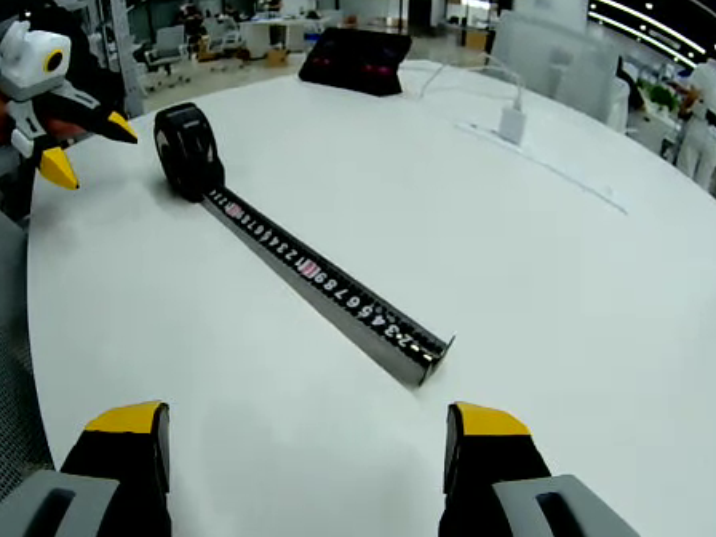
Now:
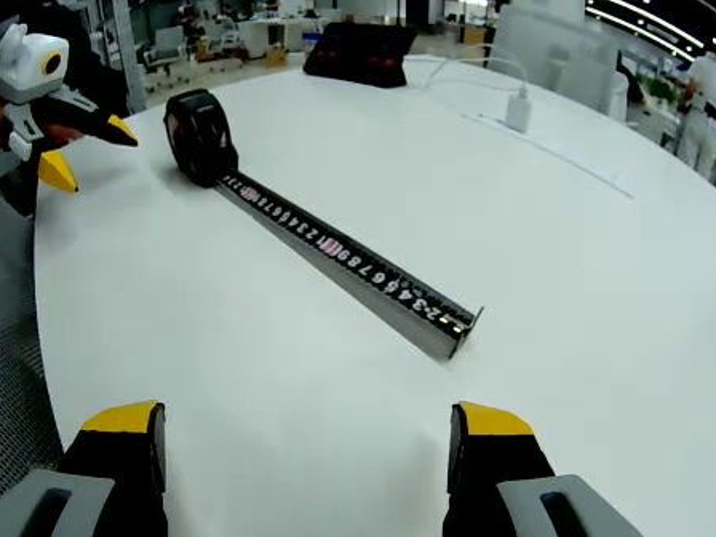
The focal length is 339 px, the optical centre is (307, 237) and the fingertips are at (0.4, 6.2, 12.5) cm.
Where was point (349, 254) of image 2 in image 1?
[326, 277]
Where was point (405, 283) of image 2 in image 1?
[378, 309]
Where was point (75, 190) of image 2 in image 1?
[76, 188]
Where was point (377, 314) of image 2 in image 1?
[351, 338]
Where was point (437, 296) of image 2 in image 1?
[409, 323]
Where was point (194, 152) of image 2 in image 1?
[180, 167]
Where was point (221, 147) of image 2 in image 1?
[208, 162]
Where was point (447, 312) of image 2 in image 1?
[418, 339]
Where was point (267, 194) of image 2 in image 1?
[250, 211]
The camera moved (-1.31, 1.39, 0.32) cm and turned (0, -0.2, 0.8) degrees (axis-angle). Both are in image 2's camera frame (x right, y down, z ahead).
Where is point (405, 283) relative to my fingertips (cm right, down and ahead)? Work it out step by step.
Same point in image 1: (378, 309)
Lens distortion: small
Corrected for the turn = (378, 309) rotated by (0, 0.2, -0.8) degrees = (380, 308)
Shift in x = 380 − 405 = -25 px
Pixels from centre = 380 − 307 = 73 px
Depth = (focal length × move right − pixels from centre × move ahead) / shift = (339 × (-1.31) − 73 × 0.32) / (-25) = (-444.09 − 23.36) / (-25) = -467.45 / (-25) = 18.7 cm
Right of the camera ≈ 5.6 cm
Down from the camera ≈ 2.6 cm
Offset = (right, down, depth) − fingertips = (5.6, 2.6, 18.7) − (0.4, 6.2, 12.5) = (5.2, -3.6, 6.2) cm
Would closing now pinch that exact spot? no
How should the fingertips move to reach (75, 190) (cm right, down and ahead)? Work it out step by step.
Same point in image 1: (76, 188)
Lens distortion: too large to triangulate
Estimated depth ≈ 25.0 cm
Right of the camera ≈ -20.7 cm
Down from the camera ≈ -4.2 cm
Offset = (right, down, depth) − fingertips = (-20.7, -4.2, 25.0) − (0.4, 6.2, 12.5) = (-21.1, -10.4, 12.5) cm
Would closing now pinch that exact spot? no
